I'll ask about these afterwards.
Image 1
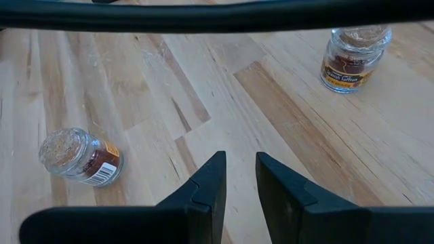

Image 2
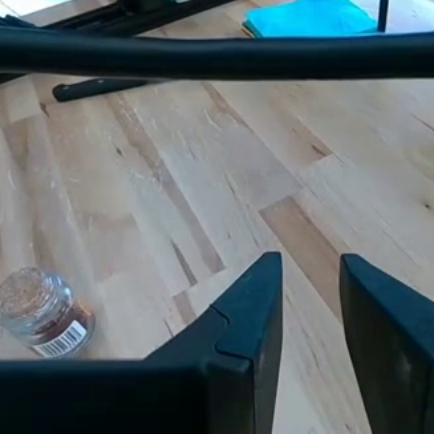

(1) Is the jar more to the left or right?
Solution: left
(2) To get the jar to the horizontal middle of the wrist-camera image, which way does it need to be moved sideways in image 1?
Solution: right
